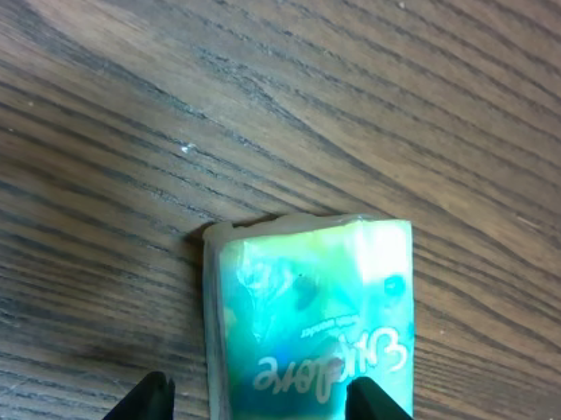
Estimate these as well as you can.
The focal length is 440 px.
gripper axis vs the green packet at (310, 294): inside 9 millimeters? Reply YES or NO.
NO

